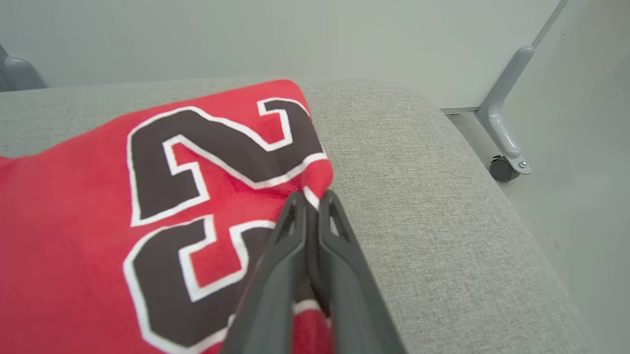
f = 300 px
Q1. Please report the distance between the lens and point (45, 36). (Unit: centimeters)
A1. Approx. 41.8 cm.

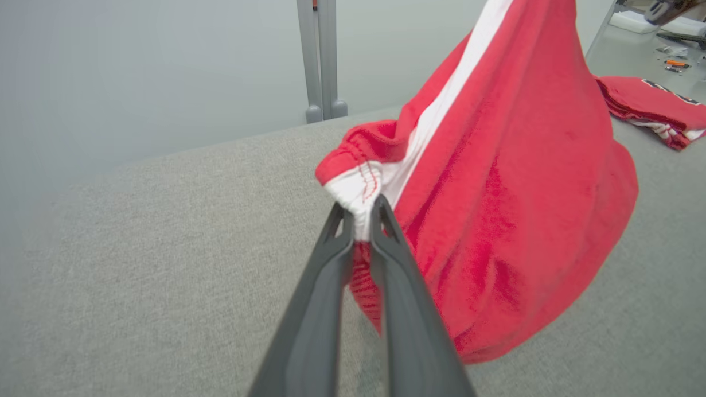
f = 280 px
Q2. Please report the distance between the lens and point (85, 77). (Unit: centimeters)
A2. Approx. 47.5 cm.

